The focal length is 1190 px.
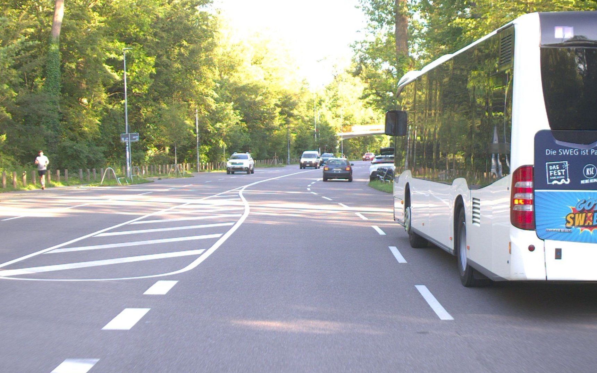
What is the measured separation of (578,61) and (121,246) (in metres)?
12.7

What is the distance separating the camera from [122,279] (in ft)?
51.0

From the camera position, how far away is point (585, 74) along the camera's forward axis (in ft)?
33.1

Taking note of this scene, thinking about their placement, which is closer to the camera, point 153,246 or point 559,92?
point 559,92

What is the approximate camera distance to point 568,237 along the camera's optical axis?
1007 centimetres

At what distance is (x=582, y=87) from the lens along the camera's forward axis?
10074mm

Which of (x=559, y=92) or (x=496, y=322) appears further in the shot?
(x=496, y=322)

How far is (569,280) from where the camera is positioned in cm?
1005

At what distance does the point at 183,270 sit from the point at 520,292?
6.91 meters

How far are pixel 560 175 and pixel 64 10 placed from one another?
7244 centimetres

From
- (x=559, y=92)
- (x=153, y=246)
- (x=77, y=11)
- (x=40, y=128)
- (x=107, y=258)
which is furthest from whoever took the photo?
(x=77, y=11)

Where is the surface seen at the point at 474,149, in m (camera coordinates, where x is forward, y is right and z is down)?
(13.92, 2.06, -0.43)

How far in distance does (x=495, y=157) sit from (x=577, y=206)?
2.64 metres

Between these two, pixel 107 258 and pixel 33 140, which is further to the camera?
pixel 33 140

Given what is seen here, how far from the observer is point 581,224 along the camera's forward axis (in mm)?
10060

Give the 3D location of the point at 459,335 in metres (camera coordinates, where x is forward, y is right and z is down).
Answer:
(10.87, 1.47, 1.35)

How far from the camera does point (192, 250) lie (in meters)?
20.2

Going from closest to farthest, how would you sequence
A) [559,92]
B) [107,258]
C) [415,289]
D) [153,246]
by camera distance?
1. [559,92]
2. [415,289]
3. [107,258]
4. [153,246]

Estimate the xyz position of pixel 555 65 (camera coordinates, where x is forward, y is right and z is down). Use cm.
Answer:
(1003, 217, -102)

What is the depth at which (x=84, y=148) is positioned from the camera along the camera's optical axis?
7673 centimetres

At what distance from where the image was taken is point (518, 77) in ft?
36.7

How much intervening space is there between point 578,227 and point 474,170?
154 inches

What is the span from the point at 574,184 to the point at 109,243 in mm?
13218
